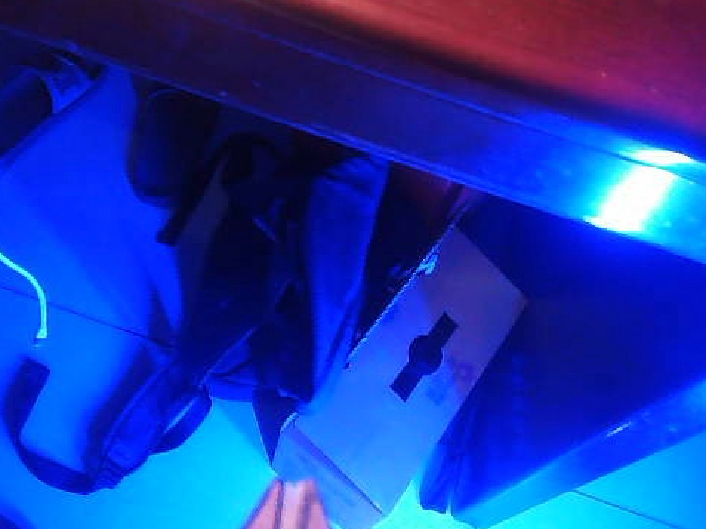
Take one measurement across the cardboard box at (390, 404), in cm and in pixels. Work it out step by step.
True size ≈ 33.9 cm
Endpoints: (319, 489), (501, 274)
Apparent size = √((501 − 319)² + (489 − 274)²) = 282 px
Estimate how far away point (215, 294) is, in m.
0.900
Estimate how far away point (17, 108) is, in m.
1.076
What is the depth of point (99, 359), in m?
0.966
